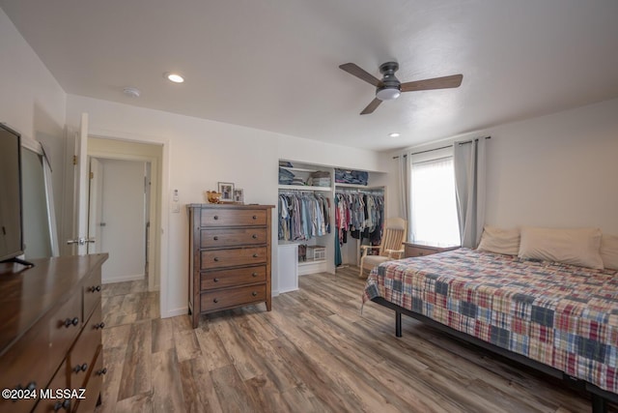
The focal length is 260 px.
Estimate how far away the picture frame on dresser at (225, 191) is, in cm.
324.5
